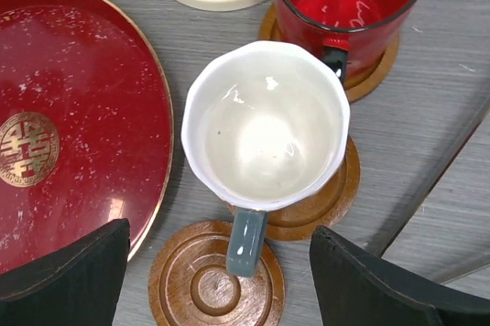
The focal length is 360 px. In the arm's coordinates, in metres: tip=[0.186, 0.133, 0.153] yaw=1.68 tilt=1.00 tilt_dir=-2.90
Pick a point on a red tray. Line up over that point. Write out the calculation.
Red tray: pixel (50, 106)
Where the gripper would land: (232, 231)
Gap right in the image ≈ -0.187 m
Gap up in the image ≈ 0.112 m
Image right, in the arm's axes = (cos(yaw), sin(yaw)) = (cos(1.68), sin(1.68)) = (-0.109, 0.994)
Image up, in the arm's axes = (-sin(yaw), cos(yaw)) = (-0.994, -0.109)
Move = gap right × image right + gap up × image up = -0.187 × (-0.109, 0.994) + 0.112 × (-0.994, -0.109) = (-0.091, -0.198) m
Target = tip + move = (0.186, 0.133) + (-0.091, -0.198) = (0.095, -0.065) m
Distance to move = √((-0.091)² + (-0.198)²) = 0.218 m
Lined up already (within 0.02 m)? 0.218 ≥ 0.02, so no
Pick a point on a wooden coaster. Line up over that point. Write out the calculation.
Wooden coaster: pixel (217, 315)
Where the gripper would land: (232, 231)
Gap right in the image ≈ -0.029 m
Gap up in the image ≈ -0.066 m
Image right, in the arm's axes = (cos(yaw), sin(yaw)) = (cos(1.68), sin(1.68)) = (-0.109, 0.994)
Image up, in the arm's axes = (-sin(yaw), cos(yaw)) = (-0.994, -0.109)
Move = gap right × image right + gap up × image up = -0.029 × (-0.109, 0.994) + (-0.066) × (-0.994, -0.109) = (0.069, -0.022) m
Target = tip + move = (0.186, 0.133) + (0.069, -0.022) = (0.255, 0.111) m
Distance to move = √(0.069² + (-0.022)²) = 0.072 m
Lined up already (within 0.02 m)? 0.072 ≥ 0.02, so no
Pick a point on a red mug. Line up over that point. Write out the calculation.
Red mug: pixel (343, 15)
Where the gripper would land: (232, 231)
Gap right in the image ≈ 0.072 m
Gap up in the image ≈ 0.167 m
Image right, in the arm's axes = (cos(yaw), sin(yaw)) = (cos(1.68), sin(1.68)) = (-0.109, 0.994)
Image up, in the arm's axes = (-sin(yaw), cos(yaw)) = (-0.994, -0.109)
Move = gap right × image right + gap up × image up = 0.072 × (-0.109, 0.994) + 0.167 × (-0.994, -0.109) = (-0.174, 0.053) m
Target = tip + move = (0.186, 0.133) + (-0.174, 0.053) = (0.012, 0.186) m
Distance to move = √((-0.174)² + 0.053²) = 0.182 m
Lined up already (within 0.02 m)? 0.182 ≥ 0.02, so no
